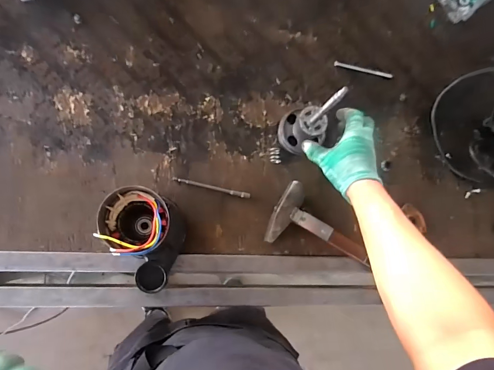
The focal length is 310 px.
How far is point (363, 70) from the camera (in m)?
0.641
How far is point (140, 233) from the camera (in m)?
0.447
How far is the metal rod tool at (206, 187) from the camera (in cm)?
59.6
